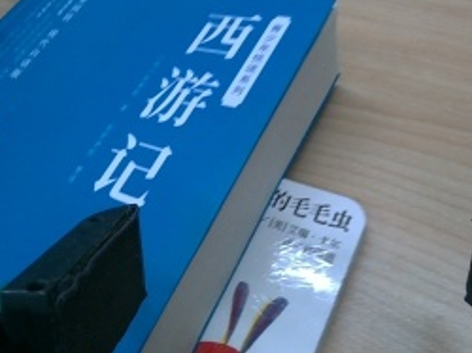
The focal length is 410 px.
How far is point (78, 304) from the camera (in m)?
0.07
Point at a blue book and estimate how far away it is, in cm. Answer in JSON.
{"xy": [59, 142], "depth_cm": 15.3}
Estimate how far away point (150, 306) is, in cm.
11.1
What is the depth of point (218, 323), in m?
0.14
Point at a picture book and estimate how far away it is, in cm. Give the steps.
Pixel: (286, 291)
Endpoints: (223, 295), (317, 343)
Size in the image = sqrt((317 - 223)^2 + (343 - 295)^2) = 106 px
True size: about 3.6 cm
Depth = focal length * true size / size in the image = 410 * 3.6 / 106 = 13.9 cm
